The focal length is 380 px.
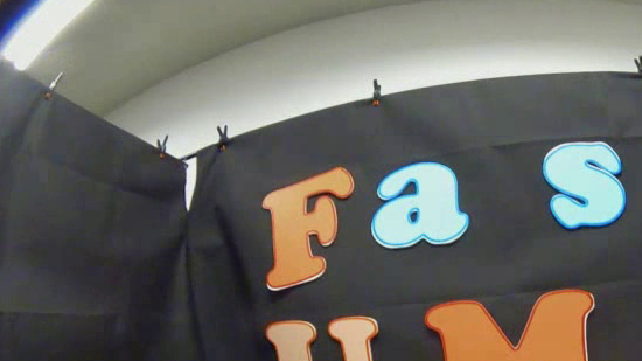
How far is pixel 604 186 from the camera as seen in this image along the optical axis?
0.658 m

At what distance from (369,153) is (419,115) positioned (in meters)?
0.177

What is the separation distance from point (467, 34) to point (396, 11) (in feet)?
1.228

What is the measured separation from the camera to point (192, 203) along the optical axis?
1.178 metres

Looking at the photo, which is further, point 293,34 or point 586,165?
point 293,34

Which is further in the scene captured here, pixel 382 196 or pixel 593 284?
pixel 382 196

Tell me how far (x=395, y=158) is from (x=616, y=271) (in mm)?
610

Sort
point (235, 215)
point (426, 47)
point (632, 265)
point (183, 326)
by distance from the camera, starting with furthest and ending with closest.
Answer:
point (426, 47)
point (235, 215)
point (183, 326)
point (632, 265)

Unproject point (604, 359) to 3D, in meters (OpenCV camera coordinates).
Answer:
(0.530, 0.378, 0.481)

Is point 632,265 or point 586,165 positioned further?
point 586,165

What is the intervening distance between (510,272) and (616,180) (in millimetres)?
361

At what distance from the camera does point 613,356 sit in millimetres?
472

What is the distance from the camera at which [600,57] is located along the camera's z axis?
3.366ft

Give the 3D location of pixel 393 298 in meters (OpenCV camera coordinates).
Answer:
(0.149, 0.283, 0.744)

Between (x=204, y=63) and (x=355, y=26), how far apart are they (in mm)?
798

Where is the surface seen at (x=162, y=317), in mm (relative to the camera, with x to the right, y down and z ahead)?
(-452, 348, 883)

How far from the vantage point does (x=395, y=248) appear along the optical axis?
80.1cm

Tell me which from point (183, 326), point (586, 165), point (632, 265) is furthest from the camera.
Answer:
point (183, 326)

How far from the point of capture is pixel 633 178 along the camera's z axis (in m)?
0.637

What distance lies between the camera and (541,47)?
113.0 centimetres

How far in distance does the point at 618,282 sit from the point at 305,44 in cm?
151.2

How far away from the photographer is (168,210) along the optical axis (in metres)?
1.101

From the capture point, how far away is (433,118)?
0.952 metres
